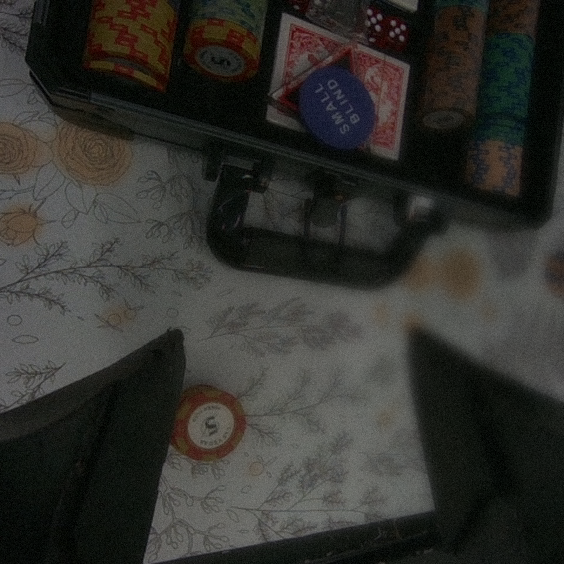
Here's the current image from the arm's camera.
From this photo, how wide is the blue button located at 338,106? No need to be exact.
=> approx. 5 centimeters
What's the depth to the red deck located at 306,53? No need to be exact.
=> approx. 27 centimeters
